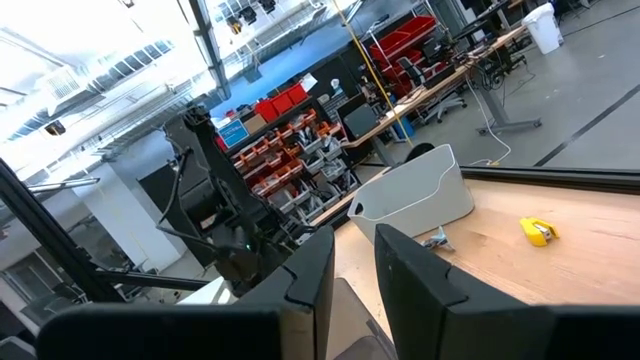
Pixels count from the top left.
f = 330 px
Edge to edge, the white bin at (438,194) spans 18 centimetres.
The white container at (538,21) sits 388 centimetres from the camera.
